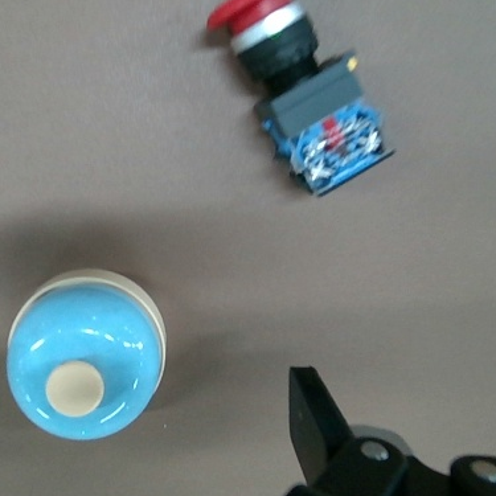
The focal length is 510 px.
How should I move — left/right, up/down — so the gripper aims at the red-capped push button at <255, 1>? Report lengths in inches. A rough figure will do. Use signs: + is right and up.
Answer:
(+2, +5)
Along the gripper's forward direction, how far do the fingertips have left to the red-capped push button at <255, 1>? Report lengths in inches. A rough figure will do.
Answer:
1
